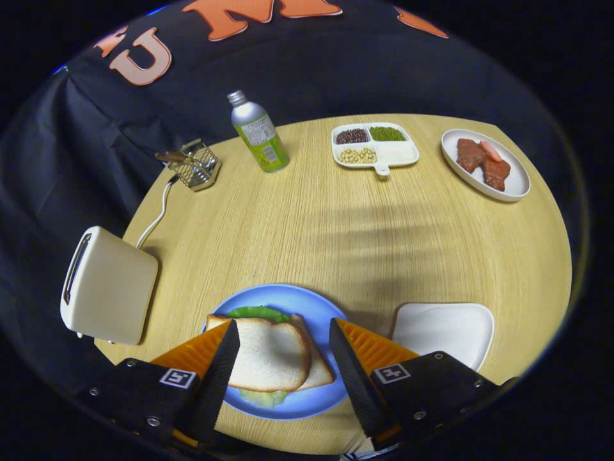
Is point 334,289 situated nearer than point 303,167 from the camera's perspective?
Yes

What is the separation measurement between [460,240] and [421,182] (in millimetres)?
121

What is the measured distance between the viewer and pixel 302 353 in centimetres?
18.1

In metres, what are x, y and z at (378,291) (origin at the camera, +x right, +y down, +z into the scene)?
(0.089, 0.082, 0.234)

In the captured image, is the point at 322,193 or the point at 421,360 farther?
the point at 322,193

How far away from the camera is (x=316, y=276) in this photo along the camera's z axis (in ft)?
0.873

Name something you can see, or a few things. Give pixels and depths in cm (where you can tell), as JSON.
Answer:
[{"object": "oval plate", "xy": [485, 164]}, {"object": "small wire basket", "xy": [196, 166]}, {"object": "green-labelled metal bottle", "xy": [258, 133], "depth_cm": 31.7}]

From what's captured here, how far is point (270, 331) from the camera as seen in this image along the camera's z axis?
7.73 inches

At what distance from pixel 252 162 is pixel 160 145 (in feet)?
2.335

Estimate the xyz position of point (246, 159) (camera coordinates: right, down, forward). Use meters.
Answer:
(-0.143, -0.203, 0.472)

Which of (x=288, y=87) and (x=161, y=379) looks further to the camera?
(x=288, y=87)

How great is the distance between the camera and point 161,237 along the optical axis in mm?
403

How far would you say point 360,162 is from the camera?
1.108 feet

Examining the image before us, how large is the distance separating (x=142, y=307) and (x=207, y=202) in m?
0.288

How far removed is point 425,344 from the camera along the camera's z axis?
0.575ft

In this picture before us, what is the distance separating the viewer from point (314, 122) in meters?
0.497

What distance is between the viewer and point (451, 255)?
22.4 cm

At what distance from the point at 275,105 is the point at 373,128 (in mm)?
330
